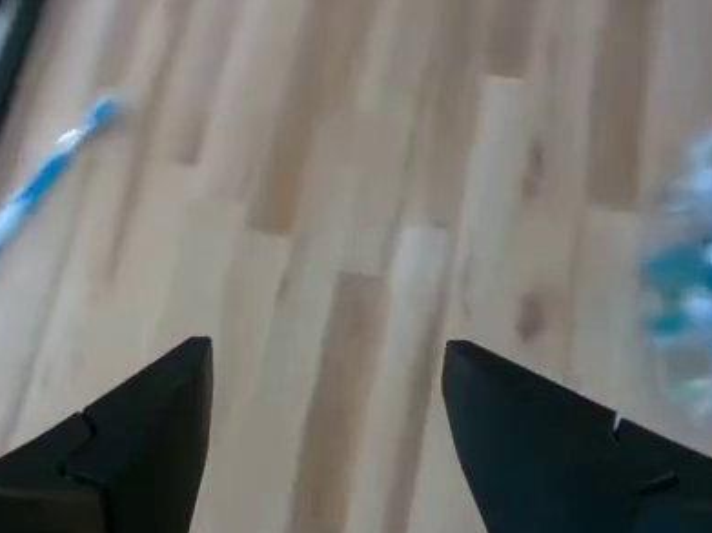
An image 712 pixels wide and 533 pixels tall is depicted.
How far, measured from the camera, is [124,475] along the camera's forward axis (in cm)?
6.0

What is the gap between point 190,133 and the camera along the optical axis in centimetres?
49.6

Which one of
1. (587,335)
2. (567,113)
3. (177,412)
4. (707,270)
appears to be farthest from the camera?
(567,113)

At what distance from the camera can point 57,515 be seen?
0.152 feet

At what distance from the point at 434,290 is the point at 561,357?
107 millimetres

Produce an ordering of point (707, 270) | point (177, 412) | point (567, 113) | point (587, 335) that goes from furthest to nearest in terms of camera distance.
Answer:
point (567, 113), point (587, 335), point (707, 270), point (177, 412)

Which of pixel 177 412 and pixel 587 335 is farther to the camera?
pixel 587 335

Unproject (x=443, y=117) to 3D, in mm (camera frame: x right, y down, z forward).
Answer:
(71, -126, 511)

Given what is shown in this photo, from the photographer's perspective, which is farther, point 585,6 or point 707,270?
point 585,6

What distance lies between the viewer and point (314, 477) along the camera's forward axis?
17.21 inches

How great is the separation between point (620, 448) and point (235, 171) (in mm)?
451

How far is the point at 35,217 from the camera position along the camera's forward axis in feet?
1.546

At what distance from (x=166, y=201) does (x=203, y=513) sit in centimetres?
25.1

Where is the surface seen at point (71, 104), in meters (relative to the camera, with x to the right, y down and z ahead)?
(-0.253, -0.145, 0.496)

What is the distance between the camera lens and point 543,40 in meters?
0.533

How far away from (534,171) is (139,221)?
0.328m

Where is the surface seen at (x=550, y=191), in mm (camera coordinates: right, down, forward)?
(154, -60, 501)

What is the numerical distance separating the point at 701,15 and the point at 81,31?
54.5 cm

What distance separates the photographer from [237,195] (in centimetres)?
48.6

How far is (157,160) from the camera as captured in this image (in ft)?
1.603

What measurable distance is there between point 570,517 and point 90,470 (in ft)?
0.189

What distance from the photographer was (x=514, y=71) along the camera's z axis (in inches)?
20.65

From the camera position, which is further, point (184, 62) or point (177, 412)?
point (184, 62)
